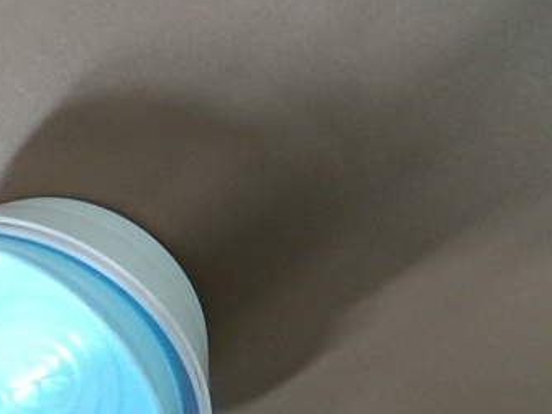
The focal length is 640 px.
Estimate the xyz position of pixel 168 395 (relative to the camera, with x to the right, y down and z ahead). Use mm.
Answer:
(-26, 46, 153)

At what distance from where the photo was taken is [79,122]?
205 mm

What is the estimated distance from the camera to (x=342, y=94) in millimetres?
193

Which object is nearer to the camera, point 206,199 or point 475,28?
point 475,28

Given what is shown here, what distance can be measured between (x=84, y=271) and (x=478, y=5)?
0.418 ft

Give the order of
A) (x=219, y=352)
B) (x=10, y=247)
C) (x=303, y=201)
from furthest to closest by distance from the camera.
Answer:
(x=219, y=352), (x=303, y=201), (x=10, y=247)

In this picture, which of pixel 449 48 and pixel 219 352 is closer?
pixel 449 48

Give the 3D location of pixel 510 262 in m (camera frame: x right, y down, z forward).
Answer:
(0.073, 0.017, 0.206)

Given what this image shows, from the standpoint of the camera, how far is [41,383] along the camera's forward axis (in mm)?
203

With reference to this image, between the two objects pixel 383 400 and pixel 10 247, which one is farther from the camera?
pixel 383 400

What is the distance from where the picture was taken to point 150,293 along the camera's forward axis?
16.1cm

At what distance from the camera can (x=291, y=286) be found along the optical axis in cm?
21.7

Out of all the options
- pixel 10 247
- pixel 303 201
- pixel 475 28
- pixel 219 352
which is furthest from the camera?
pixel 219 352

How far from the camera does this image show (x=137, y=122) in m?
0.203

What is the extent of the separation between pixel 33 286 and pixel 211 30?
0.099 metres

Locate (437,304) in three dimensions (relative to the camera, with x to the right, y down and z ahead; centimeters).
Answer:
(5.3, 3.2, 21.4)

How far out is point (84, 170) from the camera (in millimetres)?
210

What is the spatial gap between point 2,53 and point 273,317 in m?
0.126

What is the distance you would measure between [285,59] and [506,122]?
2.61 inches

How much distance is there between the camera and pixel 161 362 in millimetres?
158

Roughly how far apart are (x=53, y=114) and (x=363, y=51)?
10.1cm

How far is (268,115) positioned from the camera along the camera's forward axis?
19.8cm

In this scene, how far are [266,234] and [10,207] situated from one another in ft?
0.269
